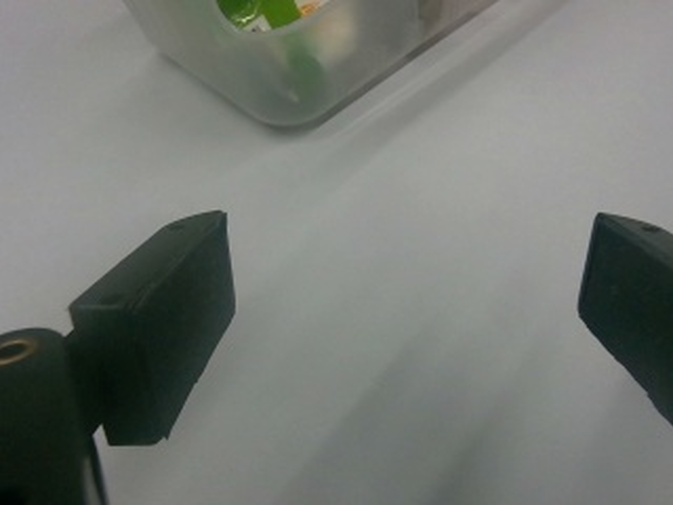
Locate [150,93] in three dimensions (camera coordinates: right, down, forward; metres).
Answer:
(-0.095, -0.082, 0.243)

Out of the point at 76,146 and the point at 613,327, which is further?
the point at 76,146

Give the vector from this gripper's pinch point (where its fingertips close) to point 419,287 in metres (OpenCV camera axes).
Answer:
(0.014, 0.016, 0.047)

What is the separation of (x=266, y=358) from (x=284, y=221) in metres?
0.056

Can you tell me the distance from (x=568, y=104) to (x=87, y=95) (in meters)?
0.241

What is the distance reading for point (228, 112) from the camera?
0.735ft

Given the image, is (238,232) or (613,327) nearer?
(613,327)

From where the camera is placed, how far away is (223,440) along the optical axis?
135mm

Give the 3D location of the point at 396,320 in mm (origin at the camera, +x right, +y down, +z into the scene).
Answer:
(20, 22, 148)

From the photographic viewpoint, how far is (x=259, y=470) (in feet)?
0.422

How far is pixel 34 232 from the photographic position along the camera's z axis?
0.197 m

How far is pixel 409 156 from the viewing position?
7.47 inches

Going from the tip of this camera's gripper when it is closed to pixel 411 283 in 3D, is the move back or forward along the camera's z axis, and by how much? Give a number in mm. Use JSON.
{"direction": "forward", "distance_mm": 48}

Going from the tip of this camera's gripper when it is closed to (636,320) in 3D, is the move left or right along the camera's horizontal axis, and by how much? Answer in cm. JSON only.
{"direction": "right", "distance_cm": 4.2}

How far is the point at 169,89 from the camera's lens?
0.796 feet

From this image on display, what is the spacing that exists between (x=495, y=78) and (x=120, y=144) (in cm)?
17.9

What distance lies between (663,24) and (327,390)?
0.245 metres

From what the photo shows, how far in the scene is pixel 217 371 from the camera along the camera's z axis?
5.82 inches

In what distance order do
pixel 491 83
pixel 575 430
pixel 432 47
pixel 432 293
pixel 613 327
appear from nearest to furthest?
pixel 613 327 → pixel 575 430 → pixel 432 293 → pixel 491 83 → pixel 432 47

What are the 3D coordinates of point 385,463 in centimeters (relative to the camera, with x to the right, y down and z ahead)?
(1.4, 5.8, 12.4)

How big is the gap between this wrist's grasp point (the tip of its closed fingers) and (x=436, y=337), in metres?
0.050

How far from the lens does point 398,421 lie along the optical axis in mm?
130

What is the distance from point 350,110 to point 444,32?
0.073 m

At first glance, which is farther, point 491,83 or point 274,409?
point 491,83

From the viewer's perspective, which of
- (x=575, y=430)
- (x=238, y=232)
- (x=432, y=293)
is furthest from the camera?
(x=238, y=232)

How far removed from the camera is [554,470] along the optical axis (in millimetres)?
115

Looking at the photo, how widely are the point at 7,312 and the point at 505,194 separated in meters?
0.188
